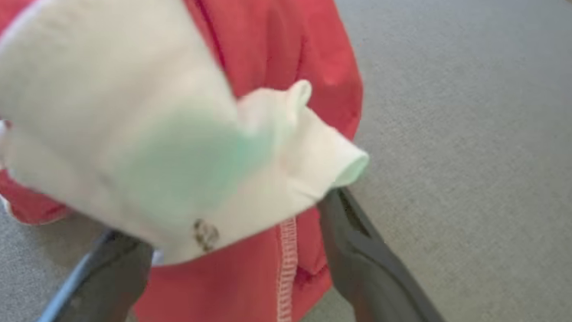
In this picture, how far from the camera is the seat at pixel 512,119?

around 31.2 centimetres

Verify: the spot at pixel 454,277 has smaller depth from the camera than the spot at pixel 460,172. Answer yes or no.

yes

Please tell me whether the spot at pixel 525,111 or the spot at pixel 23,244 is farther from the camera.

the spot at pixel 525,111

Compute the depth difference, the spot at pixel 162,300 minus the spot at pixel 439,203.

around -11.5 centimetres

